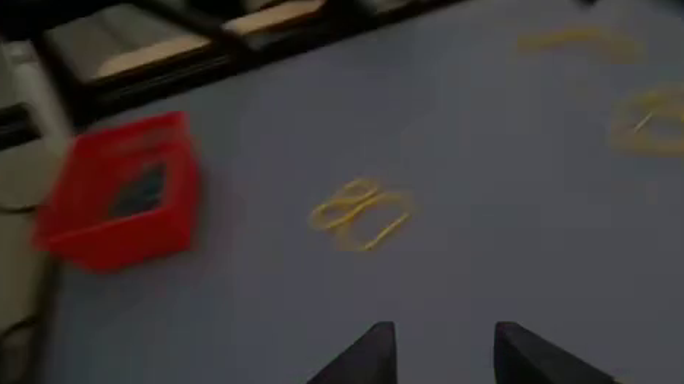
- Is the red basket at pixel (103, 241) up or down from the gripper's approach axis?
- Down.
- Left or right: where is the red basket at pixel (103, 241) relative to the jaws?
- Left.
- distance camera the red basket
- 379 millimeters.
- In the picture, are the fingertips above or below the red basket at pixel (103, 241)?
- Below.
